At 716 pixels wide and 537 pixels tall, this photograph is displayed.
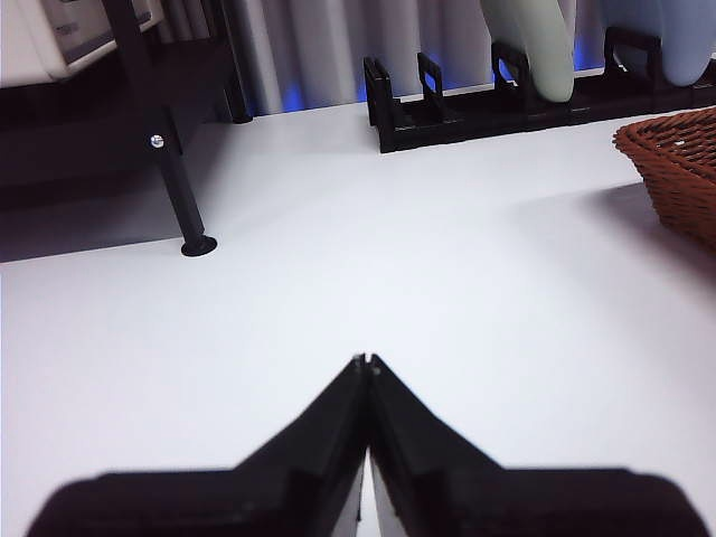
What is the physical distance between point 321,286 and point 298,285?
0.018m

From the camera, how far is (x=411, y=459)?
80 mm

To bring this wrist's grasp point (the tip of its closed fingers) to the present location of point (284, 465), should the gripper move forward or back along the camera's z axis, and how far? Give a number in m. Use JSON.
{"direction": "back", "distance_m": 0.054}

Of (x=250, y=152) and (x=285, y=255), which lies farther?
(x=250, y=152)

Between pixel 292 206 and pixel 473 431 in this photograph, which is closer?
pixel 473 431

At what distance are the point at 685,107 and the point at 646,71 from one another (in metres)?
0.061

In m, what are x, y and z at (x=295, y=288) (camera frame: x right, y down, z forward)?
(-0.050, 0.013, 0.359)

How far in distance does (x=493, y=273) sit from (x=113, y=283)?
0.283 m

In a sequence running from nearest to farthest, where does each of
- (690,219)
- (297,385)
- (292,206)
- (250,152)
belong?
1. (297,385)
2. (690,219)
3. (292,206)
4. (250,152)

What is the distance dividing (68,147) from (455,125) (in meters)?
0.381

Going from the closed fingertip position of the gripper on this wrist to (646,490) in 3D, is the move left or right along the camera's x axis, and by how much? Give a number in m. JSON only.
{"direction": "right", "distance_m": 0.030}

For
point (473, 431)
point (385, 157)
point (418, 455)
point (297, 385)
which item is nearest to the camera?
point (418, 455)

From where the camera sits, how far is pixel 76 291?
38.4 cm

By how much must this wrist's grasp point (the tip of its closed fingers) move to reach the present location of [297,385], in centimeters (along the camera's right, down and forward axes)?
(-3.8, 3.7, 14.5)

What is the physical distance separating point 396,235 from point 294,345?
141mm

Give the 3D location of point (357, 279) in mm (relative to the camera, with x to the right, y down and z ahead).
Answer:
(-6, 7, 360)

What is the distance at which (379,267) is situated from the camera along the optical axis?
0.369 metres

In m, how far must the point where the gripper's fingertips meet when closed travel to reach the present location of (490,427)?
0.133

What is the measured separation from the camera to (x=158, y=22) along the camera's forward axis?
672 mm

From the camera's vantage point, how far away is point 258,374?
0.946 feet

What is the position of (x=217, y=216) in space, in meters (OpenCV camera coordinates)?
(-0.139, -0.049, 0.475)

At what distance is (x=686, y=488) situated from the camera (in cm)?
20.6

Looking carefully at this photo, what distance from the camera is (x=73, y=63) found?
0.363 metres

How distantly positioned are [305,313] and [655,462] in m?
0.206

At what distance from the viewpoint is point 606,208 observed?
0.408 meters

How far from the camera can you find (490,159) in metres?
0.519

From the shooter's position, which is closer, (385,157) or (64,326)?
(64,326)
